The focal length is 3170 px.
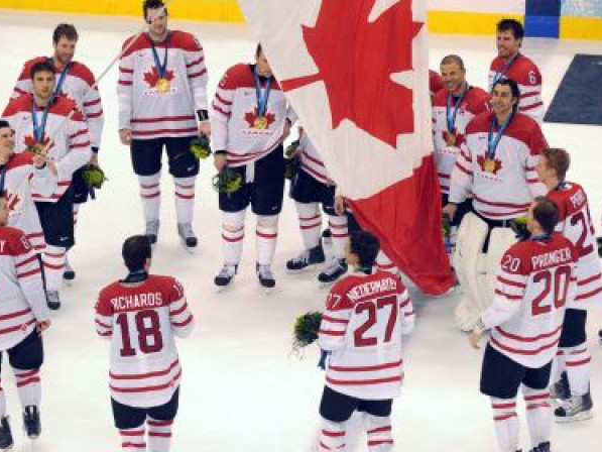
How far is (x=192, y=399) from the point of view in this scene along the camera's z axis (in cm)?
1616

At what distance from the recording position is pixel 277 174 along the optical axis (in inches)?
752

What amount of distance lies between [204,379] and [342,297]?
326cm

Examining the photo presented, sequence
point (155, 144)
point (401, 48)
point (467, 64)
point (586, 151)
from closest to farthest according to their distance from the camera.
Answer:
point (401, 48)
point (155, 144)
point (586, 151)
point (467, 64)

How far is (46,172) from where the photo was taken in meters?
17.6

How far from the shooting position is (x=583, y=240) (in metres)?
15.2

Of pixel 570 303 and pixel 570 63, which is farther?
pixel 570 63

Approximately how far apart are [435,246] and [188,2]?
1430cm

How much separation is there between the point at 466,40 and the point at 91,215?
9718mm

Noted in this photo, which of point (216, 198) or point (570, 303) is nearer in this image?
point (570, 303)

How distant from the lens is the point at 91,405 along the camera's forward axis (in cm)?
1602

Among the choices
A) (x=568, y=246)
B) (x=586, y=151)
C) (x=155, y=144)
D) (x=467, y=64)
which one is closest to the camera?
(x=568, y=246)

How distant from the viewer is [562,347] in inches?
608

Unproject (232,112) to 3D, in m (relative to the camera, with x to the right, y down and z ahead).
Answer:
(-0.41, -0.67, 18.86)

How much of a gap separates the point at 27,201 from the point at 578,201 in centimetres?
329

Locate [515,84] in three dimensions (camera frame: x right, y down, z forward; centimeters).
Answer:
(114, -75, 1686)

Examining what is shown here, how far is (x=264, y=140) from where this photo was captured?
18.8 metres

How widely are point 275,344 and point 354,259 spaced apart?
406 centimetres

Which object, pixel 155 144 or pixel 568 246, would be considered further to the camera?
pixel 155 144

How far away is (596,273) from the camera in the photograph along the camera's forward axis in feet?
50.3

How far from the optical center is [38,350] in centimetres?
1478

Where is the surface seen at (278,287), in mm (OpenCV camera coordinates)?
(-135, 371, 19297)

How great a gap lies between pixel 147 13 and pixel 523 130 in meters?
3.18
